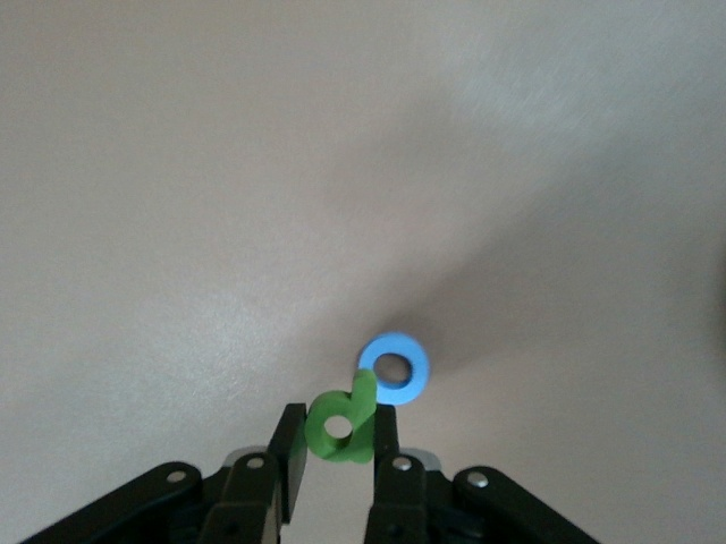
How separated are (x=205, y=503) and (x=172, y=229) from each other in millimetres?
125

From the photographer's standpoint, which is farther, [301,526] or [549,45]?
[301,526]

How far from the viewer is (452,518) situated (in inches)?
4.19

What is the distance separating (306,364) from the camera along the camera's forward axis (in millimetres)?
197

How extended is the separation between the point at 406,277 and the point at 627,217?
0.10 meters

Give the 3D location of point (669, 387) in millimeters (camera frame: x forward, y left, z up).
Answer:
(192, -134, -49)

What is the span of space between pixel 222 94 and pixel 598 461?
232 millimetres

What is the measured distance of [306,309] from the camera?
195mm

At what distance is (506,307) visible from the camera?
192mm

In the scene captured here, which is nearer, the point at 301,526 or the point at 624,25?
the point at 624,25

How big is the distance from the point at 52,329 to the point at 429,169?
185 millimetres

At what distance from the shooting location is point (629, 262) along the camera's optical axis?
0.618ft

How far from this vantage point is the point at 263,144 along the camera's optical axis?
0.19 m

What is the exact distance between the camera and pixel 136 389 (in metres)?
0.20

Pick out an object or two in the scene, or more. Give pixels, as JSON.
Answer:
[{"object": "green letter", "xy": [344, 424]}]

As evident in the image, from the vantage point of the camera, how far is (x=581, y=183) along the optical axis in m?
0.19

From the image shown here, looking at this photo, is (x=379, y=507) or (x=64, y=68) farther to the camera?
(x=64, y=68)

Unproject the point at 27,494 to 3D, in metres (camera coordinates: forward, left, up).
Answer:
(0.207, 0.161, -0.103)
